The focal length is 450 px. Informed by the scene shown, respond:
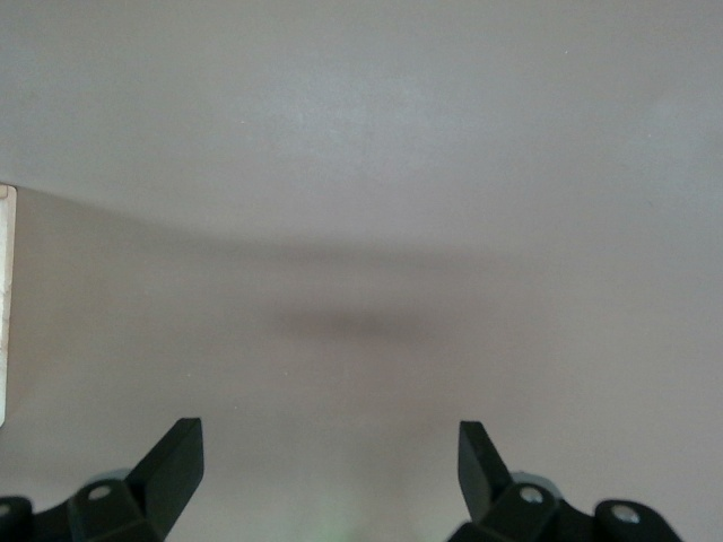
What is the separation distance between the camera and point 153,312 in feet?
1.877

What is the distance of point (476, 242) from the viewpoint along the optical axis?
0.557 m

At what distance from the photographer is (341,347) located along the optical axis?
0.589 m

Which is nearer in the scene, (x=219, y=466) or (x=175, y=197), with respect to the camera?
(x=175, y=197)

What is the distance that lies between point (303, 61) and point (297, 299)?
0.923ft

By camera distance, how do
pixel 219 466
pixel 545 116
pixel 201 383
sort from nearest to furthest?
pixel 545 116
pixel 201 383
pixel 219 466

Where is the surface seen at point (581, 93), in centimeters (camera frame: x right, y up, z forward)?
(24.5, 20.2, 52.0)

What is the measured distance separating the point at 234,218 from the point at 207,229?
0.119ft

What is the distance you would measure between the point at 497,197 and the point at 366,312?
21.7cm

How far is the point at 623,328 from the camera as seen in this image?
588mm

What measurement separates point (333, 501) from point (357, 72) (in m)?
0.582

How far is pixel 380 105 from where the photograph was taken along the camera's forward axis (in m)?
0.517

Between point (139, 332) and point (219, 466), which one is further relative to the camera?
point (219, 466)

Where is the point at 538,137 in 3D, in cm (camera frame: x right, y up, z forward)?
(19.9, 15.4, 52.8)

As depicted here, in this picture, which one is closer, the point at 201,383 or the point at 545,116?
the point at 545,116

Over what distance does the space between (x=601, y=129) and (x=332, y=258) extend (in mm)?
353

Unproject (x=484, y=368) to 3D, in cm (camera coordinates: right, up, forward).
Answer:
(15.4, -13.5, 59.9)

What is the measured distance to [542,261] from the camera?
56.3cm

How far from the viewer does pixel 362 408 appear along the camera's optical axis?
61.1 centimetres

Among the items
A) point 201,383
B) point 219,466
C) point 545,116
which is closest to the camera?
point 545,116

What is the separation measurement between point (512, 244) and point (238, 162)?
0.346 metres

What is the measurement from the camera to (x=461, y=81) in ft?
1.682

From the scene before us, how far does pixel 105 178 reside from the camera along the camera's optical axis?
1.734 ft
